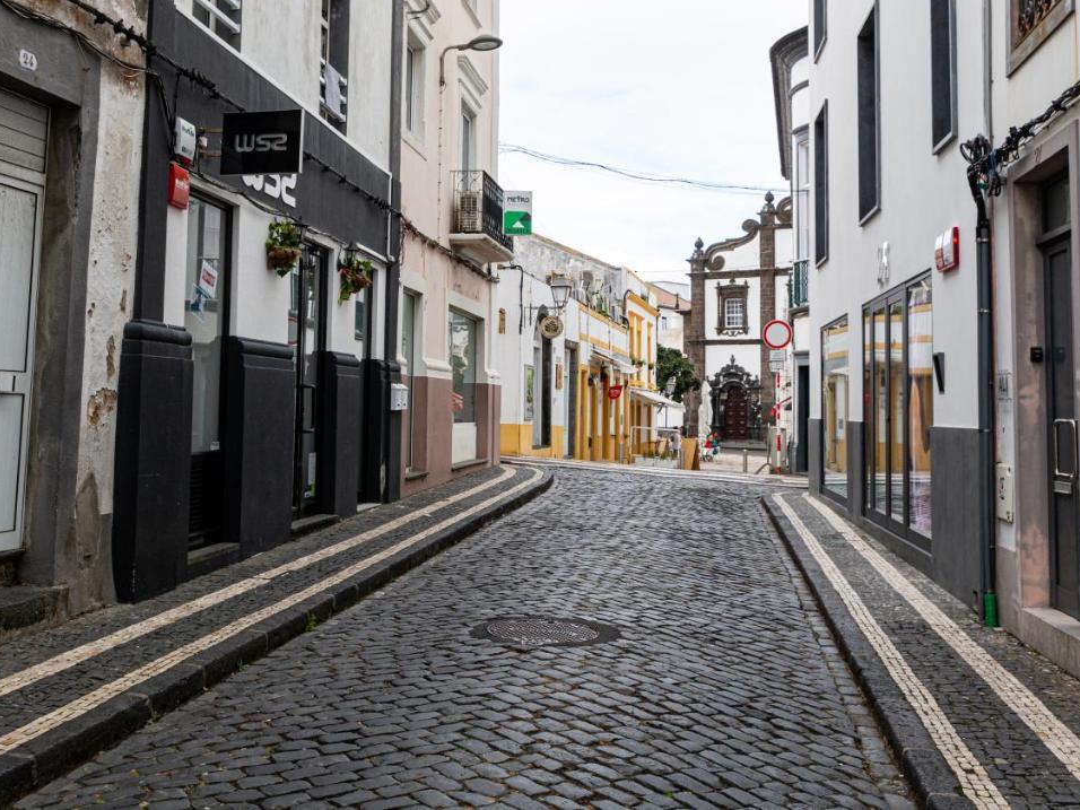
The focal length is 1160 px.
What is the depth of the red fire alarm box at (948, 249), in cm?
849.2
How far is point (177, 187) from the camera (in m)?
8.266
